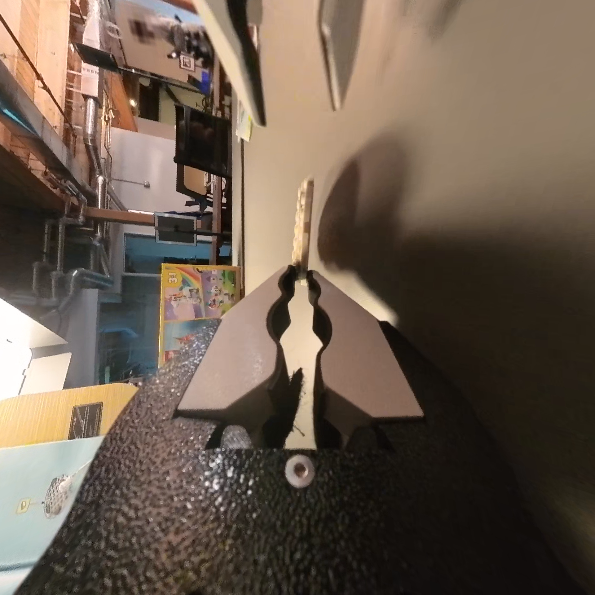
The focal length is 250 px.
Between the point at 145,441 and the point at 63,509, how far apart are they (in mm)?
429

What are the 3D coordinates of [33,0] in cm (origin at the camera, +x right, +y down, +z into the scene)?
(-426.1, -479.1, 403.1)

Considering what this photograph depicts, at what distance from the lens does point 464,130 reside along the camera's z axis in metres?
0.083

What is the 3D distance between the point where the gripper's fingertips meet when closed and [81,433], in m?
0.412

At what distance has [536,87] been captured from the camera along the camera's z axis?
0.065 meters

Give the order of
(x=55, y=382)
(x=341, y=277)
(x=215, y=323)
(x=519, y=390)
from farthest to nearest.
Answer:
(x=55, y=382) > (x=341, y=277) > (x=215, y=323) > (x=519, y=390)

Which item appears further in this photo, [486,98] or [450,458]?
[486,98]

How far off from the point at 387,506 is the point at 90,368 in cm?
546.0

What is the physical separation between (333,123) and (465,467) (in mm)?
186

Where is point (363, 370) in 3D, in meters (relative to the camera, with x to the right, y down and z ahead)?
(0.020, 0.022, 0.076)

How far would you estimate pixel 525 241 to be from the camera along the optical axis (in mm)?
67

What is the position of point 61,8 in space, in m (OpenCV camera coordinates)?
(-4.063, -4.976, 4.304)

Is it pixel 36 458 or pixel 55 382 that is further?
pixel 55 382

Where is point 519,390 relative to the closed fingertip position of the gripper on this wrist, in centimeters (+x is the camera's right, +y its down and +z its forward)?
(6.0, 4.1, -8.4)

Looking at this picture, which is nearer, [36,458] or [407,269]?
[407,269]

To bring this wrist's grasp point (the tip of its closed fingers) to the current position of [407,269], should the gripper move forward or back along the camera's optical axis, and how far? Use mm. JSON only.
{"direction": "back", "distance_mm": 47}

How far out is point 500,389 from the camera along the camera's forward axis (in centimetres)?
7.2

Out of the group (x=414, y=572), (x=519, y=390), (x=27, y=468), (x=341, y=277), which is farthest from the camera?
(x=27, y=468)

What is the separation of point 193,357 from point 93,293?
536.8cm

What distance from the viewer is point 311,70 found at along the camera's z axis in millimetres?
197

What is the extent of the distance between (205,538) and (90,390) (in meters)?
0.448

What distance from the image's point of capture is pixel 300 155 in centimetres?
21.7

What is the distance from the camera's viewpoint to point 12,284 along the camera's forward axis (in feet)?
10.848

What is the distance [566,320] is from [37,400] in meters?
0.548

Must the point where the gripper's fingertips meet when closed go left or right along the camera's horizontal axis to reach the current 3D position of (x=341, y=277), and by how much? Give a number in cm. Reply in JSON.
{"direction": "right", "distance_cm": 2.7}

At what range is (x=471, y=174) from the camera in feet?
0.264

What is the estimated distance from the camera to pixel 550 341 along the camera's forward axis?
62 millimetres
